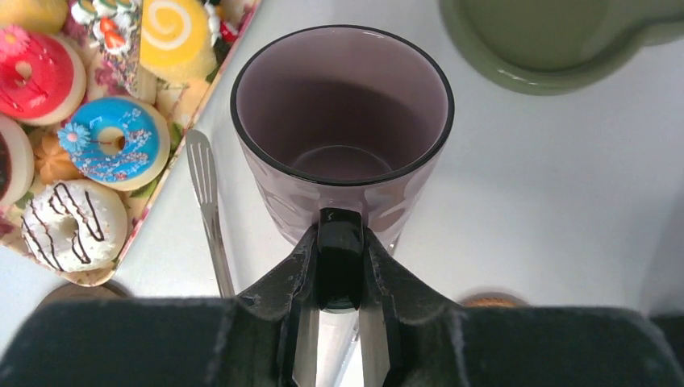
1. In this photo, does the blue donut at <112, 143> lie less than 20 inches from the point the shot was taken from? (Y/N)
Y
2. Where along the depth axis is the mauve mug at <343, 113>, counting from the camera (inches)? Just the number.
7.1
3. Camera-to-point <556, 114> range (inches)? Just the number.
10.7
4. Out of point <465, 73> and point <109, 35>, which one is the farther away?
point <465, 73>
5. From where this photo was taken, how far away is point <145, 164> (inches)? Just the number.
9.7
